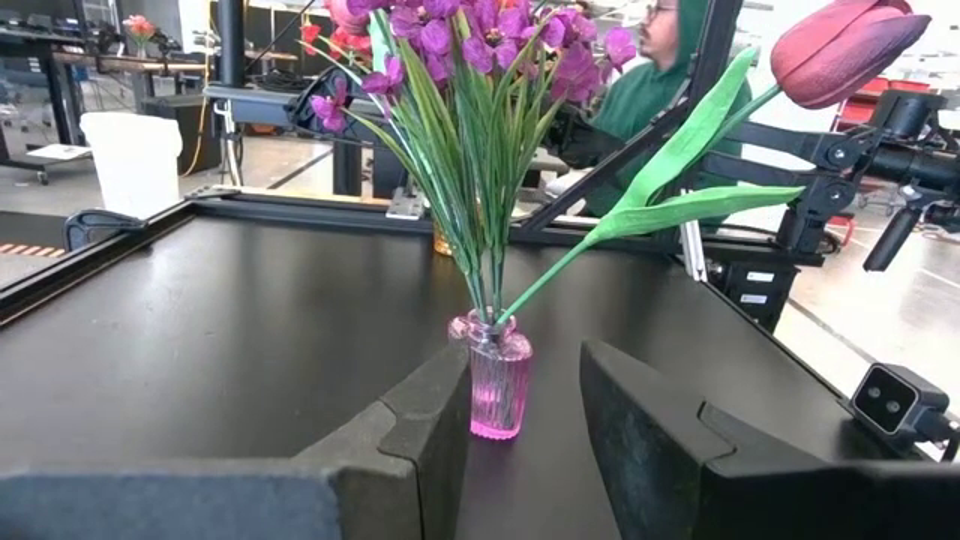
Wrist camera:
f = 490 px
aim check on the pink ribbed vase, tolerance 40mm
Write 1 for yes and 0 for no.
0
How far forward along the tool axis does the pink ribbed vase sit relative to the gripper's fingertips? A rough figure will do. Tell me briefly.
About 184mm along the axis.
